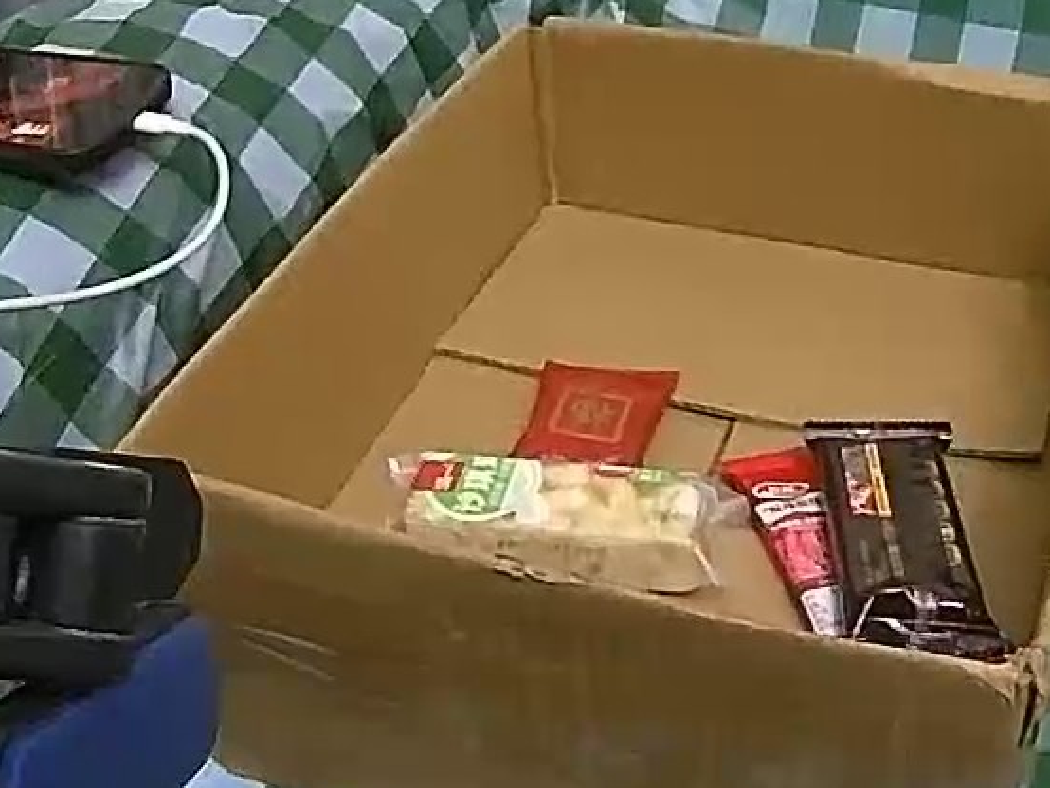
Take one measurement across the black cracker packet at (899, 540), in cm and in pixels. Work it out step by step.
Real size ≈ 4.6 cm
Edge pixels: (835, 554), (963, 527)
Size in the image = √((963 - 835)² + (554 - 527)²) = 131 px
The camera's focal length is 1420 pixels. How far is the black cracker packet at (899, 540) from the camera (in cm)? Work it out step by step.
Distance from the camera = focal length · real size / size in the image = 1420 · 4.6 / 131 = 49.9 cm
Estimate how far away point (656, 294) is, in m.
0.65
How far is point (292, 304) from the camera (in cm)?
49.3
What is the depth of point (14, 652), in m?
0.11
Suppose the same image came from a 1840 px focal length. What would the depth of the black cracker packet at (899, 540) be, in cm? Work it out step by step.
Distance from the camera = focal length · real size / size in the image = 1840 · 4.6 / 131 = 64.6 cm
